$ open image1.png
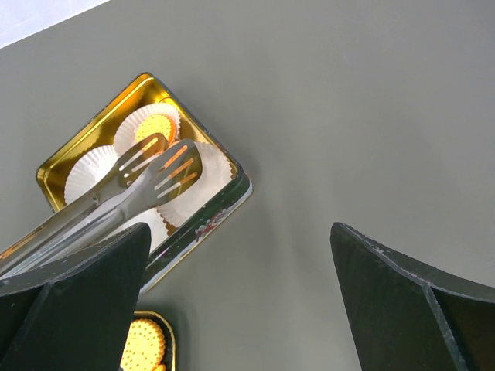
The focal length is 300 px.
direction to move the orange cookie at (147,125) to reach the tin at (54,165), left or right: left
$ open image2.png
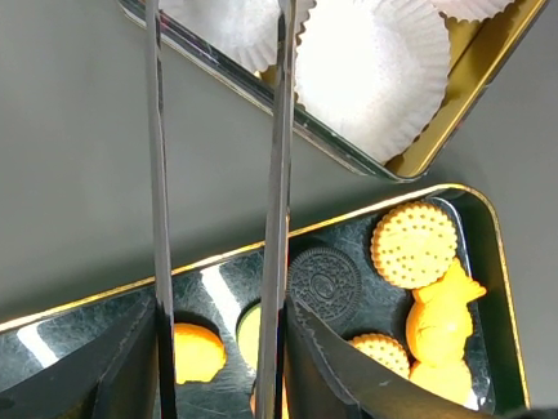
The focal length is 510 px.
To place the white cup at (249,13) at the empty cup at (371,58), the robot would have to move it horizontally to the right in the image.
